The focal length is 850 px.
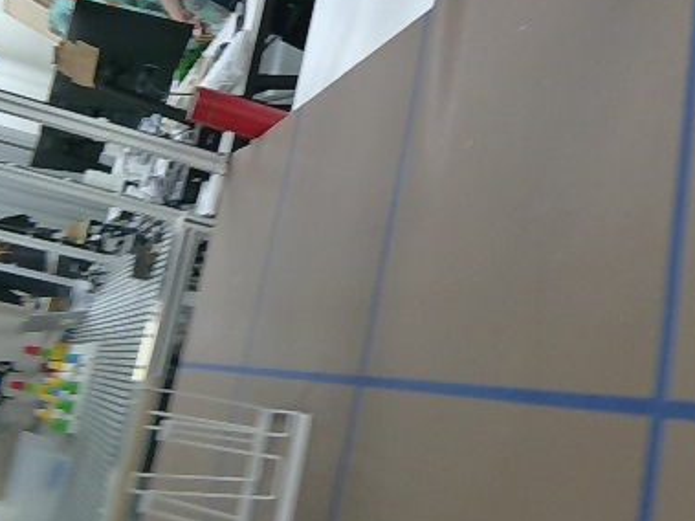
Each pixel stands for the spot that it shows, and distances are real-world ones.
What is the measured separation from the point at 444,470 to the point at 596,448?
17.3 centimetres

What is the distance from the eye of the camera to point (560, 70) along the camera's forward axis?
0.646m

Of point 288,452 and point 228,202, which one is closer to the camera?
point 288,452

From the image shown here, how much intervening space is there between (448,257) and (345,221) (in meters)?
0.267

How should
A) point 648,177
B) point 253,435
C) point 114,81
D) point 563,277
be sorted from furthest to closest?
point 114,81 > point 253,435 > point 563,277 > point 648,177

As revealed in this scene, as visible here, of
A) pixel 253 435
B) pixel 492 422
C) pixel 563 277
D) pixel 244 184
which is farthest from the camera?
pixel 244 184

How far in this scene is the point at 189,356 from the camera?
60.71 inches

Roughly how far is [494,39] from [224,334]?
753 mm

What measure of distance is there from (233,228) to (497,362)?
90.0 centimetres

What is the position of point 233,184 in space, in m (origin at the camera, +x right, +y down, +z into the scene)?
(-0.210, -0.141, 1.551)

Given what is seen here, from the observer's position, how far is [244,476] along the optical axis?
108.5 cm

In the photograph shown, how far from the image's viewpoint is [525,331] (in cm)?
61.3

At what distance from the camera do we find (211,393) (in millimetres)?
1333

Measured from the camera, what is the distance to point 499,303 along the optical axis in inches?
25.60

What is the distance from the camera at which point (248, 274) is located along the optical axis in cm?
131.4

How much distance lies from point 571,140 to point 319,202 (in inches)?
20.17

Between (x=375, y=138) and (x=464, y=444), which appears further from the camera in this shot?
(x=375, y=138)

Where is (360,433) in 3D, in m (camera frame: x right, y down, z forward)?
(0.012, 0.165, 0.822)

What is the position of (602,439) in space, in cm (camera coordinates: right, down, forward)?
(15.1, 10.6, 51.7)

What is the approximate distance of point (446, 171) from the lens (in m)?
0.782

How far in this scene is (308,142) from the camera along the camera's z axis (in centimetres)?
118.4

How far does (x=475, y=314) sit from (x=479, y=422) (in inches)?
3.41

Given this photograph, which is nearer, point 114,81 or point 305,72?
point 305,72
